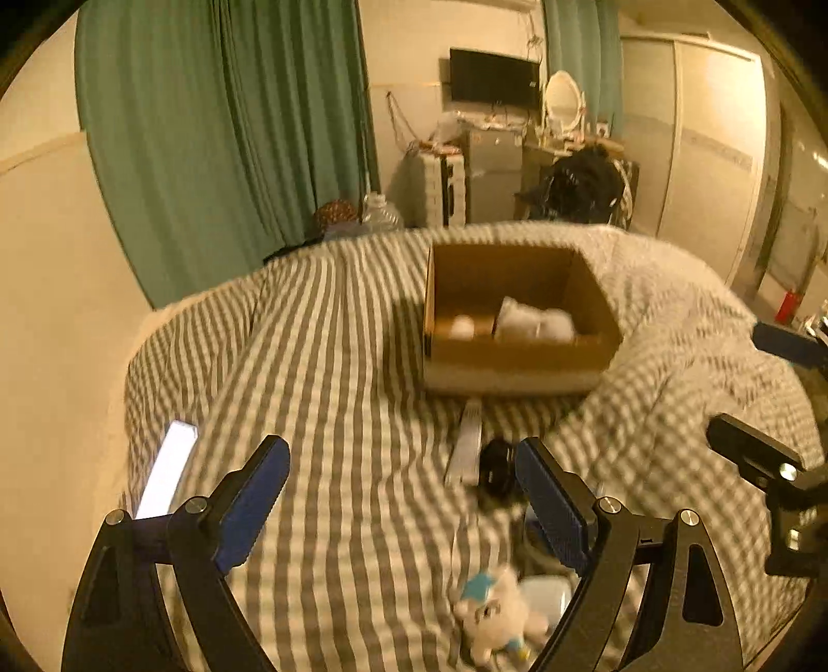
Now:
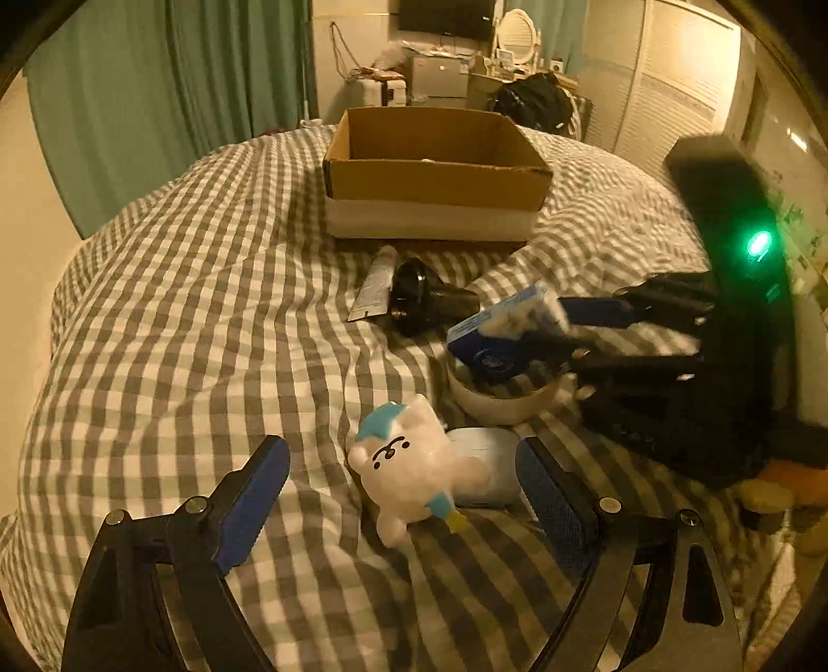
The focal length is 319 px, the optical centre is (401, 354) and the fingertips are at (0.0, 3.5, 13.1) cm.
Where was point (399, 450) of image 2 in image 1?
[493, 613]
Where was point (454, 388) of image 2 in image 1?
[527, 549]
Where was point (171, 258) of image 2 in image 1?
[283, 419]
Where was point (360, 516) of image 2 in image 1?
[460, 644]
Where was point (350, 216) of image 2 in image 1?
[442, 376]
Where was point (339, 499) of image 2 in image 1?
[447, 636]
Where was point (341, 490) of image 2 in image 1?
[448, 630]
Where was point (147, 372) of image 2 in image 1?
[293, 546]
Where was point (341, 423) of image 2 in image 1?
[448, 583]
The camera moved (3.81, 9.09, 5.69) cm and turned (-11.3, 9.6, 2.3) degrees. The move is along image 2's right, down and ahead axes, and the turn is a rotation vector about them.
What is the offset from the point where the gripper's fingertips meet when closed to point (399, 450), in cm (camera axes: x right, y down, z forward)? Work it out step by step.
Same point in image 1: (493, 613)
Lens distortion: too large to triangulate
Depth by eye ≈ 12.9 cm
Right of the camera = (x - centre x) * depth / focal length = (399 - 401) * 12.9 / 319 = -0.1 cm
Down from the camera = (y - centre y) * depth / focal length = (450 - 354) * 12.9 / 319 = 3.9 cm
Offset = (right, down, depth) - fingertips = (-0.1, 3.9, 12.9) - (0.0, 3.5, 13.1) = (-0.1, 0.4, -0.2) cm
If I closed now, would that point be between the fingertips? yes
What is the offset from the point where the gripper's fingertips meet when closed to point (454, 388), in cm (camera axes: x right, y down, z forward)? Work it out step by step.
Same point in image 1: (527, 549)
Lens distortion: too large to triangulate
Depth by eye ≈ 20.0 cm
Right of the camera = (x - centre x) * depth / focal length = (454 - 401) * 20.0 / 319 = 3.3 cm
Down from the camera = (y - centre y) * depth / focal length = (388 - 354) * 20.0 / 319 = 2.1 cm
Offset = (right, down, depth) - fingertips = (3.3, 2.1, 20.0) - (0.0, 3.5, 13.1) = (3.3, -1.4, 6.9) cm
If I closed now, would that point be between the fingertips? no
